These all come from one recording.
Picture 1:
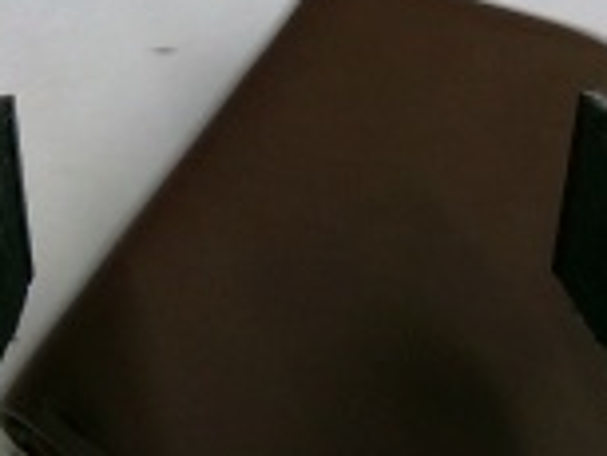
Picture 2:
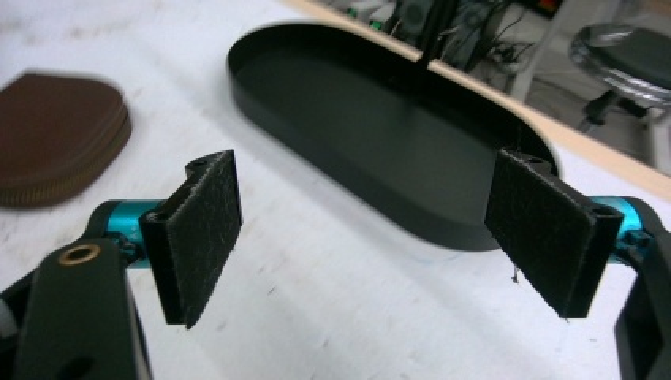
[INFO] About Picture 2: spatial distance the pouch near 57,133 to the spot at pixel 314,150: 166 mm
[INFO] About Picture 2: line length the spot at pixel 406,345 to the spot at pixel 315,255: 73 mm
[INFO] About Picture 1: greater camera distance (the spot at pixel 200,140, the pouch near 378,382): the spot at pixel 200,140
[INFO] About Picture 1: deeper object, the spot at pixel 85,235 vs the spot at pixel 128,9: the spot at pixel 128,9
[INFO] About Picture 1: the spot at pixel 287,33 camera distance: 146 mm
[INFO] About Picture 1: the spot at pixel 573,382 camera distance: 116 mm
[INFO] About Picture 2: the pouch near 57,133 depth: 218 mm
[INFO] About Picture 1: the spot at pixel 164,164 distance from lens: 161 mm
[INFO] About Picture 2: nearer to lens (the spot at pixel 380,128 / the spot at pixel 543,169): the spot at pixel 543,169
